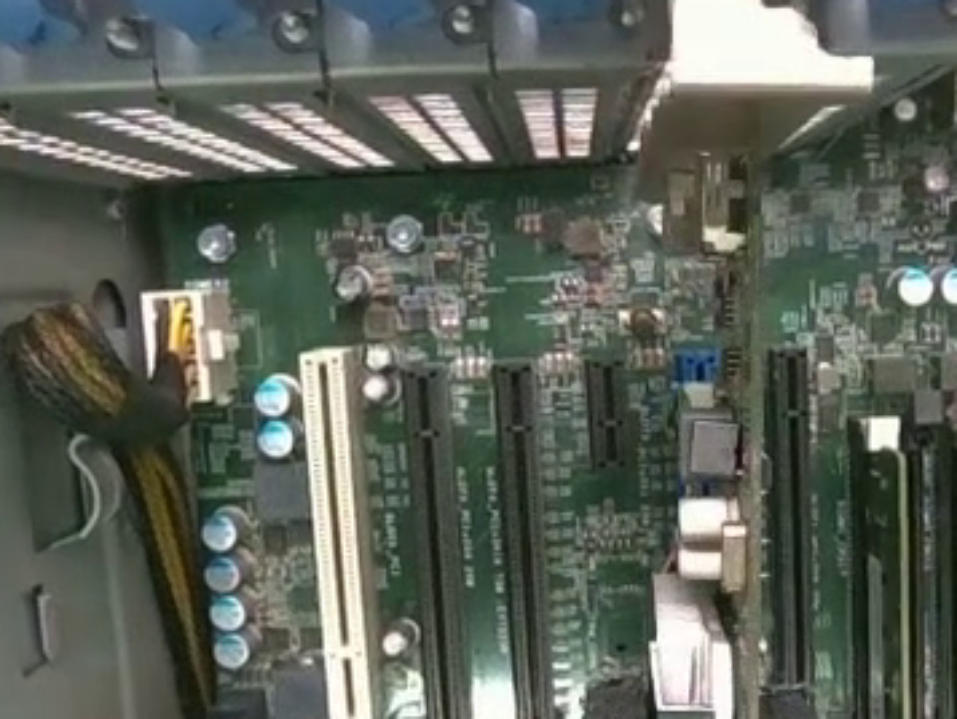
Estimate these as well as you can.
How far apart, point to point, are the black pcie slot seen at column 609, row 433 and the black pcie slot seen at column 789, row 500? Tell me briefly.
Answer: approx 0.045 m
